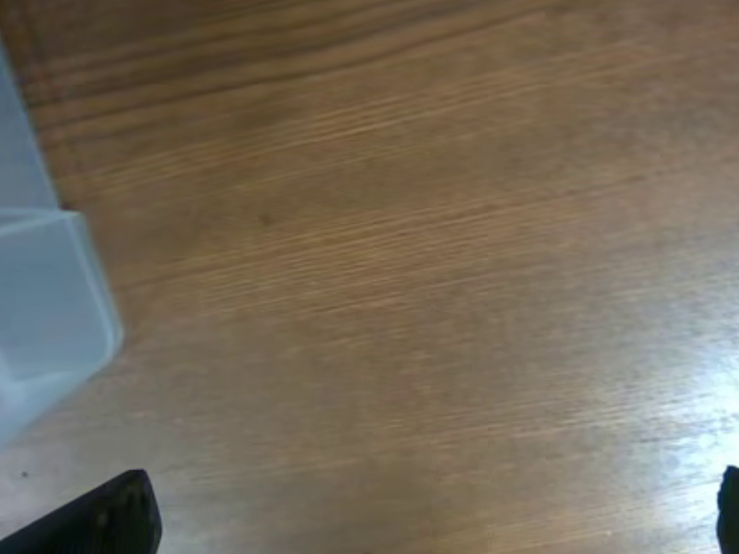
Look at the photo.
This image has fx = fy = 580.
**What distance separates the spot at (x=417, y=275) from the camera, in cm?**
~26.4 centimeters.

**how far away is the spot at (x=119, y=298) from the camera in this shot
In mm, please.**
~289 millimeters.

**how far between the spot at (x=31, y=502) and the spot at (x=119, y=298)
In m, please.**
~0.127 meters.

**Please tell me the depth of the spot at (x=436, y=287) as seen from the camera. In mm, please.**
~263 millimeters.

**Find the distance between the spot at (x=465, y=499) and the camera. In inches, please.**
~11.0 inches.

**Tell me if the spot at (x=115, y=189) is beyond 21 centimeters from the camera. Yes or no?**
Yes.

